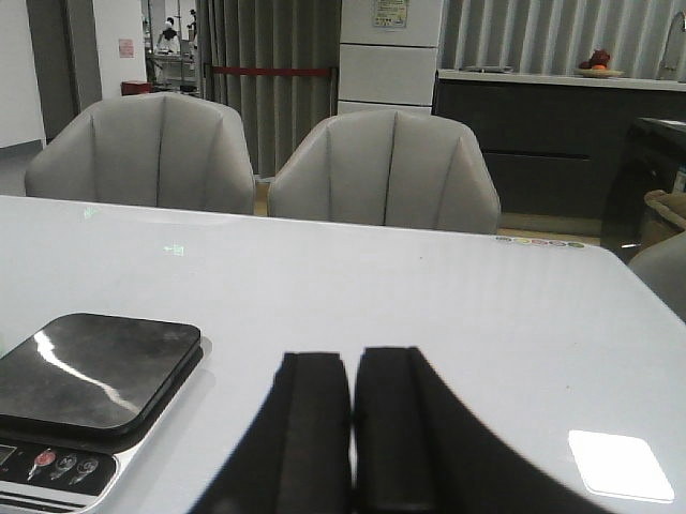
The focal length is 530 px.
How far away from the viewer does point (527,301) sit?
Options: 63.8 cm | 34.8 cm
63.8 cm
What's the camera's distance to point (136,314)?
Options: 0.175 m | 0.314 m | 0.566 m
0.566 m
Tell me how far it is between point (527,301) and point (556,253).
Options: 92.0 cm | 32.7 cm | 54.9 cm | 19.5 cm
19.5 cm
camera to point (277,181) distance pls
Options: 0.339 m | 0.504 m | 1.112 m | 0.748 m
1.112 m
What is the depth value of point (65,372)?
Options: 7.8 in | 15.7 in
15.7 in
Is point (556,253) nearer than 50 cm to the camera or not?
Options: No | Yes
No
